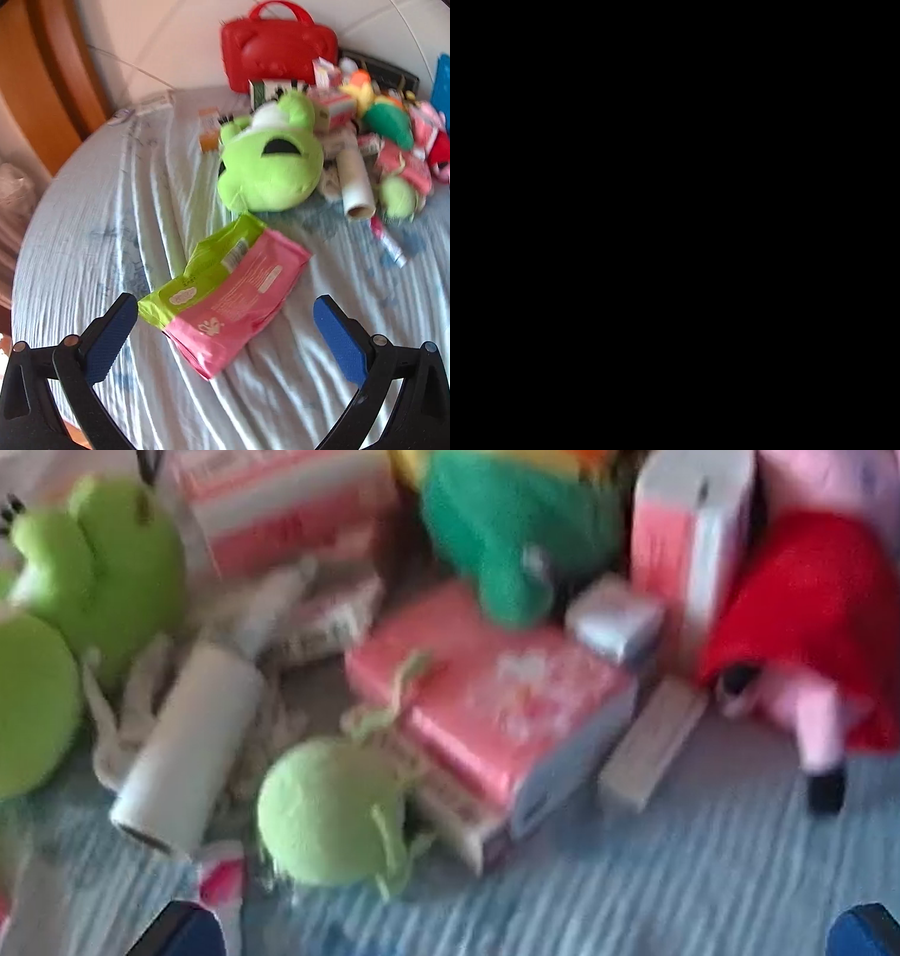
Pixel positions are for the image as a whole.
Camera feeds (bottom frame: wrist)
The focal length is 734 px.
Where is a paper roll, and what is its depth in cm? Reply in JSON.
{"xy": [188, 752], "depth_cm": 31.2}
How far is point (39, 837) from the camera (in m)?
0.321
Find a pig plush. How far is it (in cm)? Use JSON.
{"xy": [825, 574], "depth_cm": 31.6}
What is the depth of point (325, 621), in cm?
35.8
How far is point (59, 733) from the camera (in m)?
0.315
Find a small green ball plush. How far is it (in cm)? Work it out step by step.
Location: (331, 816)
Edges: (334, 735), (334, 889)
Apparent size = 889 - 735 = 154 px
Actual size ≈ 6.6 cm
Depth = focal length · actual size / apparent size = 734 · 6.6 / 154 = 31.5 cm
